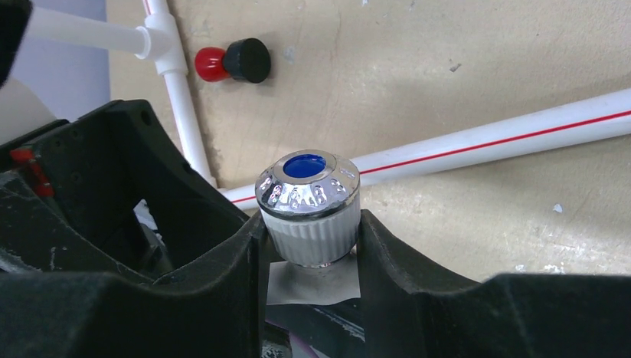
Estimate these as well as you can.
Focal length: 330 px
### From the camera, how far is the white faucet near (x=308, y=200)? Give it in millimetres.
109 millimetres.

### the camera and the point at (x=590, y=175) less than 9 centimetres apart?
No.

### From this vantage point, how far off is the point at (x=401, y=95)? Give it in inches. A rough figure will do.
10 inches.

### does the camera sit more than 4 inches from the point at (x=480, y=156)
Yes.

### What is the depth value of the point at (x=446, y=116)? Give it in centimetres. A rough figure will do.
25 centimetres.

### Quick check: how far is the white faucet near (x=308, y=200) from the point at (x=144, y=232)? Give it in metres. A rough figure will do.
0.12 metres.

